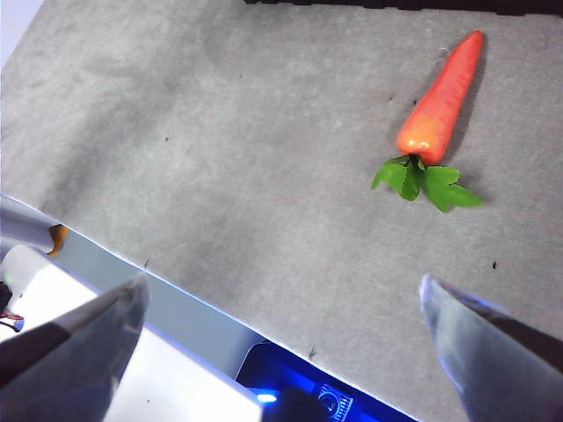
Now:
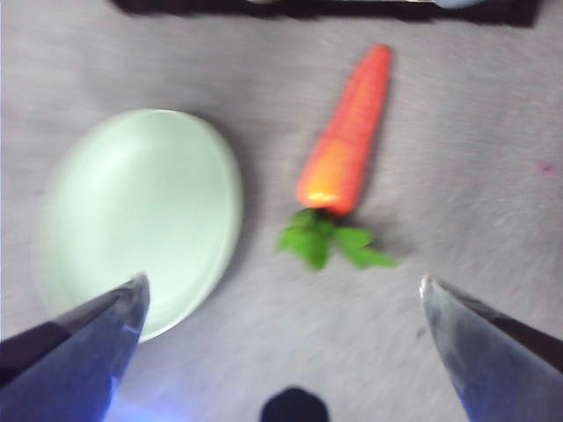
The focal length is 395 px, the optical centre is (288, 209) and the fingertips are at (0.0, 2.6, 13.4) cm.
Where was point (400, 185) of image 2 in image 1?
[485, 146]
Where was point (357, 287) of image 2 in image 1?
[440, 225]
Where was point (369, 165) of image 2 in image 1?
[458, 128]
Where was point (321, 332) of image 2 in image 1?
[403, 260]
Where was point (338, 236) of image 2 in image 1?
[429, 176]
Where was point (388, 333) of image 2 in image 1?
[464, 264]
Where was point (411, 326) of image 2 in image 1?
[485, 260]
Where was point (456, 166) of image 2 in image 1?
[538, 132]
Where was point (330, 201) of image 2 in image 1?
[424, 148]
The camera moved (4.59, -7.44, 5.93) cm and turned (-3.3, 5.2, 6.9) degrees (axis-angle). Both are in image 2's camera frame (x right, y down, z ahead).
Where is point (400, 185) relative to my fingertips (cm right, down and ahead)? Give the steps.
In image 1: (485, 146)
Lens distortion: small
Without the rotation = (485, 146) rotated by (3.3, -5.2, -6.9) degrees = (434, 105)
Shift in y = 105 − 185 = -80 px
Pixels from centre = 105 − 209 = -104 px
Depth = (focal length × move down − pixels from centre × move ahead) ÷ shift = (395 × (-7.44) − (-104) × 5.93) ÷ (-80) = (-2938.8 − (-616.72)) ÷ (-80) = -2322.08 ÷ (-80) = 29.0 cm
Right of the camera = (x − centre x) × depth ÷ focal length = (400 − 288) × 29.0 ÷ 395 = 8.2 cm
Down from the camera = (y − centre y) × depth ÷ focal length = (185 − 209) × 29.0 ÷ 395 = -1.8 cm
Offset = (right, down, depth) − fingertips = (8.2, -1.8, 29.0) − (0.0, 2.6, 13.4) = (8.2, -4.4, 15.6) cm
Between the fingers? no
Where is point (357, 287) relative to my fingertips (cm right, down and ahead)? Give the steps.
In image 1: (440, 225)
Lens distortion: small
Without the rotation = (440, 225) rotated by (3.3, -5.2, -6.9) degrees = (400, 186)
Shift in y = 186 − 287 = -101 px
Pixels from centre = 186 − 209 = -23 px
Depth = (focal length × move down − pixels from centre × move ahead) ÷ shift = (395 × (-7.44) − (-23) × 5.93) ÷ (-101) = (-2938.8 − (-136.39)) ÷ (-101) = -2802.41 ÷ (-101) = 27.7 cm
Right of the camera = (x − centre x) × depth ÷ focal length = (357 − 288) × 27.7 ÷ 395 = 4.8 cm
Down from the camera = (y − centre y) × depth ÷ focal length = (287 − 209) × 27.7 ÷ 395 = 5.5 cm
Offset = (right, down, depth) − fingertips = (4.8, 5.5, 27.7) − (0.0, 2.6, 13.4) = (4.8, 2.9, 14.3) cm
Between the fingers? no
